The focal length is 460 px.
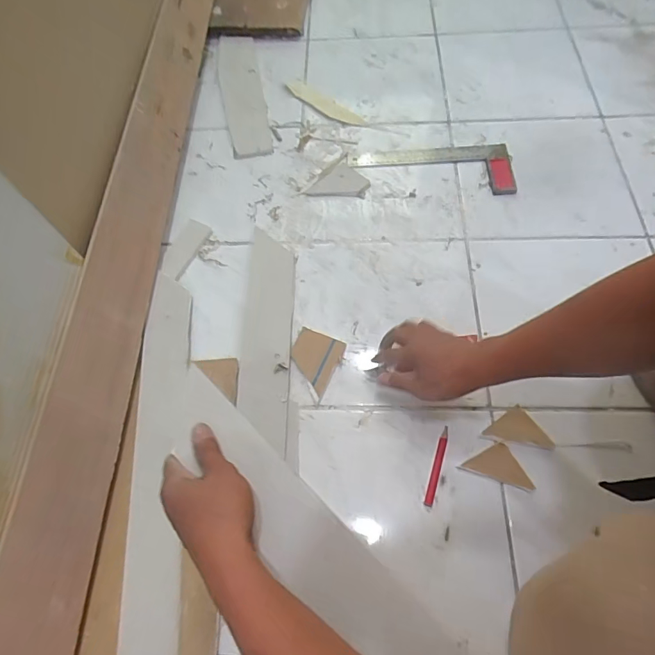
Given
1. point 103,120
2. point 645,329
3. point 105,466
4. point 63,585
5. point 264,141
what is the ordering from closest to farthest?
1. point 645,329
2. point 63,585
3. point 105,466
4. point 264,141
5. point 103,120

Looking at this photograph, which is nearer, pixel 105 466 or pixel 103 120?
pixel 105 466

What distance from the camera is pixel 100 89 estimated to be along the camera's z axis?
1.312 m

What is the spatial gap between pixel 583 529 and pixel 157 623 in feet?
1.715

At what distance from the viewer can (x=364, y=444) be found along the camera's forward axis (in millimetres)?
625

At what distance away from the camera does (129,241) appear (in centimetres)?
73.8

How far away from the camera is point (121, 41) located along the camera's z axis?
1222 millimetres

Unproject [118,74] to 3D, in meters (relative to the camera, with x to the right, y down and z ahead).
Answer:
(-0.597, -0.723, 1.308)

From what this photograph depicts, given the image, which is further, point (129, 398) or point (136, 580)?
point (129, 398)

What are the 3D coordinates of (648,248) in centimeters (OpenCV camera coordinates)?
(51.9, -12.7, 74.3)

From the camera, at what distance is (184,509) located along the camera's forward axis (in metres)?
0.374

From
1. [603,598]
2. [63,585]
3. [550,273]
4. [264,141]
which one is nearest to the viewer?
[603,598]

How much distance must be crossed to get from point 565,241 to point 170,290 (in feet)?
2.134

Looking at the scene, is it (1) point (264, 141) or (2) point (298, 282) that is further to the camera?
(1) point (264, 141)

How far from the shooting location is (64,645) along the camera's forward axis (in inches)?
20.20

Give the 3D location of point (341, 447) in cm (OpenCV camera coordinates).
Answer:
(2.0, 16.3, 62.5)

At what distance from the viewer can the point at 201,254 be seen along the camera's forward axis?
2.562 feet

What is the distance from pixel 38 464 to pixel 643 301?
25.50 inches

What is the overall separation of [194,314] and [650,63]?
1029mm

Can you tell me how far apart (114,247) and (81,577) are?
0.446 m

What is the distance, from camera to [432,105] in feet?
2.968

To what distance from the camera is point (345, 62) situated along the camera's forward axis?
1001mm

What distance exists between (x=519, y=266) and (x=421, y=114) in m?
0.382
